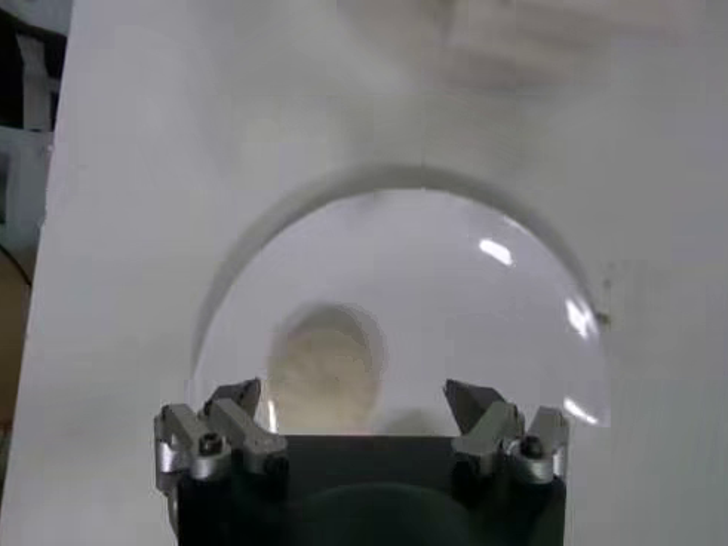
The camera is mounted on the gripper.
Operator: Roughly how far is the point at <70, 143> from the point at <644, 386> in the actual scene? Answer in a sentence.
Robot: That's roughly 48.6 cm.
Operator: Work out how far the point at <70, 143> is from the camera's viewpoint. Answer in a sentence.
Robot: The depth is 33.7 cm.
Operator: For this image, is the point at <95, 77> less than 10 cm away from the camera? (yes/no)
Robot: No
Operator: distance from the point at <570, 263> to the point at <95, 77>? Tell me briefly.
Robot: roughly 39.0 cm
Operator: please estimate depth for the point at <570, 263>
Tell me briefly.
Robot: 40.1 cm from the camera.
